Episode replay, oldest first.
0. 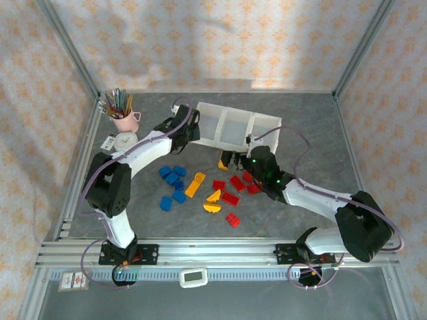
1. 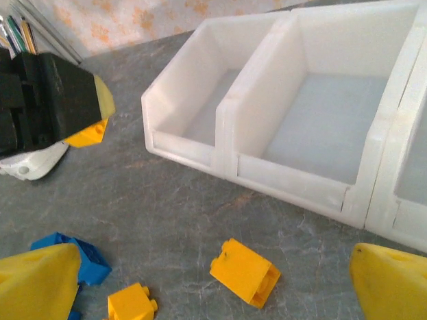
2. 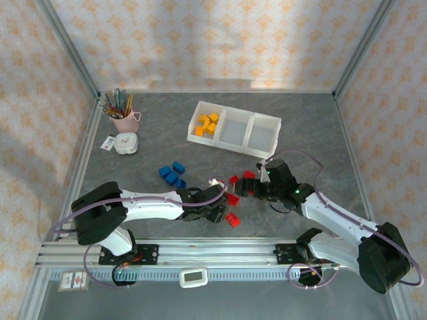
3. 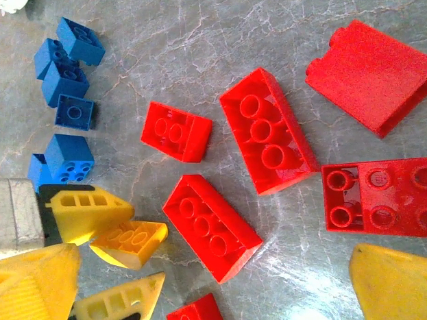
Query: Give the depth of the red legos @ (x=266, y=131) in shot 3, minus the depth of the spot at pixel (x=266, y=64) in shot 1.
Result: -96 mm
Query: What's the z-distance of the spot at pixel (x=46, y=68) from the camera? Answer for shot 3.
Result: 296 mm
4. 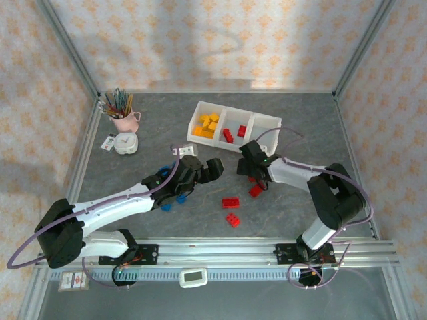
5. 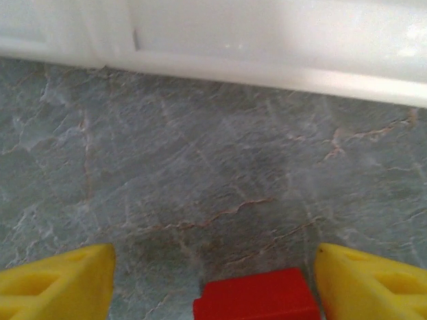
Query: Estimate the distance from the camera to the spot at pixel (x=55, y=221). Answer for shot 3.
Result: 188 mm
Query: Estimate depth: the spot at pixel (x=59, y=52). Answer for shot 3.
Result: 295 mm
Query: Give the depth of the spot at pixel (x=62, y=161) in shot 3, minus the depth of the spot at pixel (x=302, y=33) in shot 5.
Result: 191 mm
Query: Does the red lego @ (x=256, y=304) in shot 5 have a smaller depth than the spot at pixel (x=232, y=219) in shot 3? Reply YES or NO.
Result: YES
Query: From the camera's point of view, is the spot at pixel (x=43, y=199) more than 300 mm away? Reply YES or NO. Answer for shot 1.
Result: YES
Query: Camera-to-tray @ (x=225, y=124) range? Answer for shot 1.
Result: 235 mm
